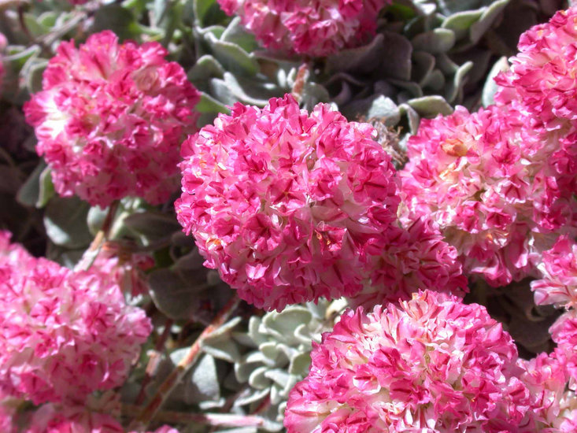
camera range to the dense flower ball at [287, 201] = 11.7 cm.
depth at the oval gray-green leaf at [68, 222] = 17.4 cm.
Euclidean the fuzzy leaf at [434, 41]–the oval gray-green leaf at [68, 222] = 7.1 cm.
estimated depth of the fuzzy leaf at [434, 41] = 15.2 cm.
